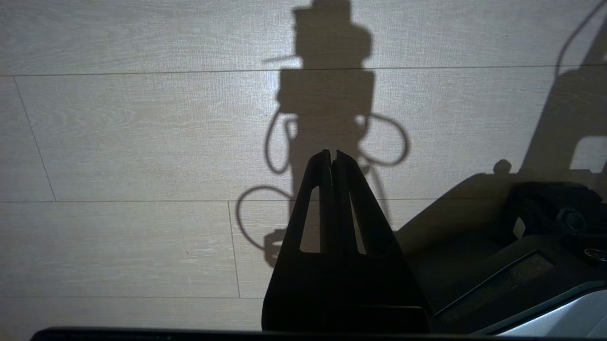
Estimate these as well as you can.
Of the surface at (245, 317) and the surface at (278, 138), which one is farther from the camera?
The surface at (245, 317)
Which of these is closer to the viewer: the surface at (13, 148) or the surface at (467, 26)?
The surface at (467, 26)
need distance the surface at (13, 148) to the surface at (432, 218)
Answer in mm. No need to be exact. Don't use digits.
Six hundred sixty millimetres
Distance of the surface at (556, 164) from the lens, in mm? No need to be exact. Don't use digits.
Four hundred fifty-four millimetres
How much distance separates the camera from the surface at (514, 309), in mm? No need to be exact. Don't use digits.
Two hundred seventy millimetres
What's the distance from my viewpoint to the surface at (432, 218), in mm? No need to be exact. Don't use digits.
Four hundred eighty-nine millimetres
